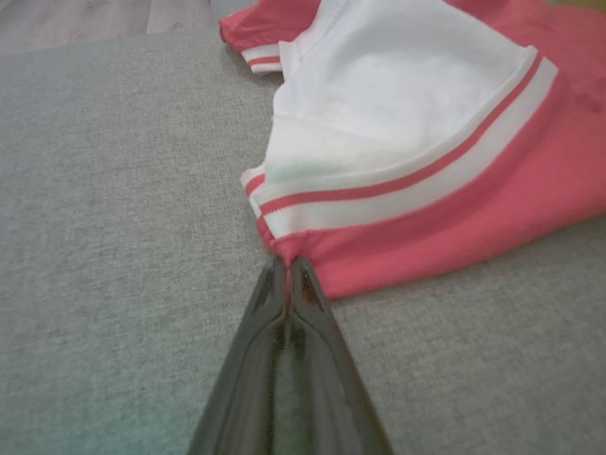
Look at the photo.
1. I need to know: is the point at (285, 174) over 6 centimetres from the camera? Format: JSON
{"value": true}
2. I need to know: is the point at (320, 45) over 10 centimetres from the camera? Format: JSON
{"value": true}
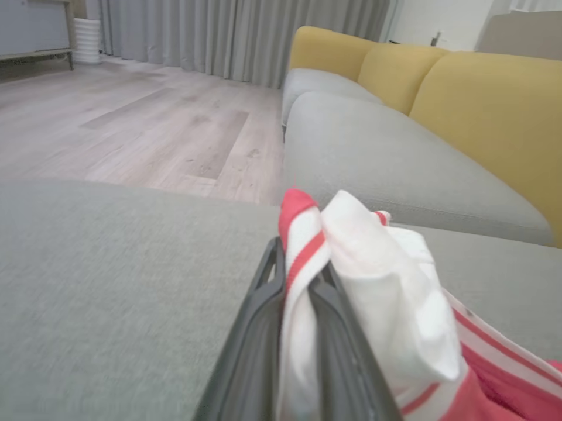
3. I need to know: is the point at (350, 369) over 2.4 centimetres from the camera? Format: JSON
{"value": true}
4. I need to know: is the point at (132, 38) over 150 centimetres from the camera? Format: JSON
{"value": true}
